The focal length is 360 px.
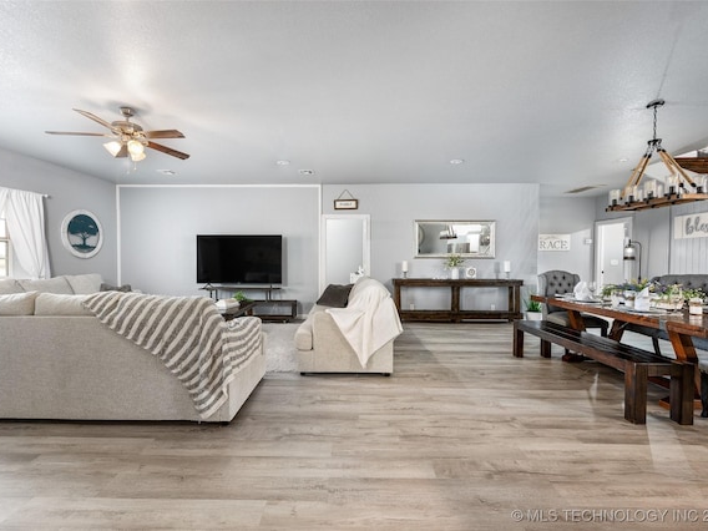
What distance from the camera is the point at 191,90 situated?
2873mm

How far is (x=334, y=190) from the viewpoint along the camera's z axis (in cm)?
669

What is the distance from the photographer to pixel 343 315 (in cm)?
341

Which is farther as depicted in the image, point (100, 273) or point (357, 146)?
point (100, 273)

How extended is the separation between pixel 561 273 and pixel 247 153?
473 cm

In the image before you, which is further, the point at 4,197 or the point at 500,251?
the point at 500,251

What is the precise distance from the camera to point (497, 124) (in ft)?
12.2

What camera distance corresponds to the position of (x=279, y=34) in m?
2.17

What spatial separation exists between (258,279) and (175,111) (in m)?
3.61

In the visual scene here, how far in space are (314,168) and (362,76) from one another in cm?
287

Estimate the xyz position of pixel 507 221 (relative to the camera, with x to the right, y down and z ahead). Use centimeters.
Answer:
(286, -83, 675)

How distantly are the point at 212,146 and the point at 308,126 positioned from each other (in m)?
1.44

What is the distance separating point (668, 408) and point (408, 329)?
3.33 meters

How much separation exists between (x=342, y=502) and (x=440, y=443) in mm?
801

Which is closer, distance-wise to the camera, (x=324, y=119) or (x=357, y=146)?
(x=324, y=119)

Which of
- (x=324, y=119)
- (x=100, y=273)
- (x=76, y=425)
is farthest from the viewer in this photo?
(x=100, y=273)

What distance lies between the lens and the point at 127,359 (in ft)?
7.59

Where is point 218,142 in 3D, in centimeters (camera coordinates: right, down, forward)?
(-163, -148, 421)

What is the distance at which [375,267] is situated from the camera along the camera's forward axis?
6760 millimetres

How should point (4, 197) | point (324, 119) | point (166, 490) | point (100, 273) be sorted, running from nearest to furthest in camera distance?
1. point (166, 490)
2. point (324, 119)
3. point (4, 197)
4. point (100, 273)

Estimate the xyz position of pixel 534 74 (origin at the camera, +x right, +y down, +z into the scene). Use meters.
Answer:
(1.33, -1.42, 2.70)

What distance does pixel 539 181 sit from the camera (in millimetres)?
6505

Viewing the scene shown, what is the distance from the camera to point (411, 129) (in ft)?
12.6
